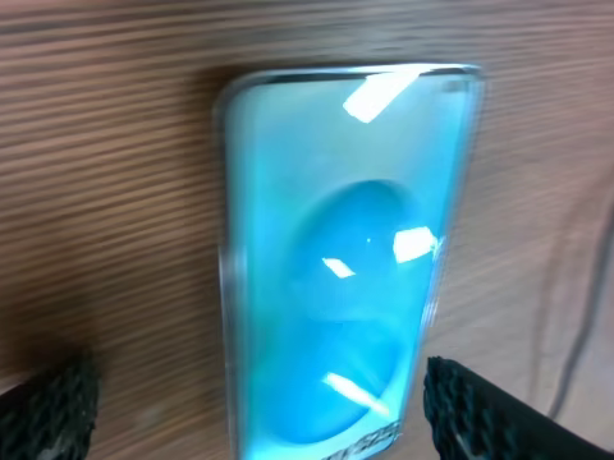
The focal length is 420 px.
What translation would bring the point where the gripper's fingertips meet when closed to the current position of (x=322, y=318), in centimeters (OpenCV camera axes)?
(1.4, -0.9, 2.2)

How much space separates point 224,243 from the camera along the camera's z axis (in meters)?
0.099

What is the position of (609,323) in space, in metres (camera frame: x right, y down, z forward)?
(0.189, 0.059, 0.278)

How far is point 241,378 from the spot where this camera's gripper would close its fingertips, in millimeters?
23

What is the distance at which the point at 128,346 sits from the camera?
96 mm

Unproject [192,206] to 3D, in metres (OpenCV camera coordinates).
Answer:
(-0.026, -0.005, 0.091)

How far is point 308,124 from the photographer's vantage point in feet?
0.290

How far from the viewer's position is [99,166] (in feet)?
0.252

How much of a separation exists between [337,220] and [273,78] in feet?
0.122

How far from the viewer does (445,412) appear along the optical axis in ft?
0.312

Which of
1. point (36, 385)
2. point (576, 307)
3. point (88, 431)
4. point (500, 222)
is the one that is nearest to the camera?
point (36, 385)

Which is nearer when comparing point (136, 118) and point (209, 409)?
point (136, 118)

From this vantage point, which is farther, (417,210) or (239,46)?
(417,210)

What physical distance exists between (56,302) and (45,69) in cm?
4.6

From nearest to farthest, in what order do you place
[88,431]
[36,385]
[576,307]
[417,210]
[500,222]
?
1. [36,385]
2. [88,431]
3. [417,210]
4. [500,222]
5. [576,307]

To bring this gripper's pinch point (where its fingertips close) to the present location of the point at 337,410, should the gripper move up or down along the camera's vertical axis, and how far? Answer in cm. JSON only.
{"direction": "down", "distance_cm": 2.7}

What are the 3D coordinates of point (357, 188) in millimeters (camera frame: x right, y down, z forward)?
(12, -10, 103)

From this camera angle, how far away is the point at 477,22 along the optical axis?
0.115 meters

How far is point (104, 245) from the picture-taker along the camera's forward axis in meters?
0.083

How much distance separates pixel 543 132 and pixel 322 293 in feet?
0.331

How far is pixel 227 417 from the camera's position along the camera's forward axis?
0.124 meters

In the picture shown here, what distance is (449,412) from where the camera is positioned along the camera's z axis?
9.3 cm

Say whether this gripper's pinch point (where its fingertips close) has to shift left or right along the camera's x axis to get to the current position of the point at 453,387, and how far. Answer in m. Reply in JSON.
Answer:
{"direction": "right", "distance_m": 0.041}

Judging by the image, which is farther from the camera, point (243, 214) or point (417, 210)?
point (417, 210)

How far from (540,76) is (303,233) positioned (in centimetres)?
9.7

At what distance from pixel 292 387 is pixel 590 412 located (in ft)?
1.081

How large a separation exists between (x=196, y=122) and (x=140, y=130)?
1.2 cm
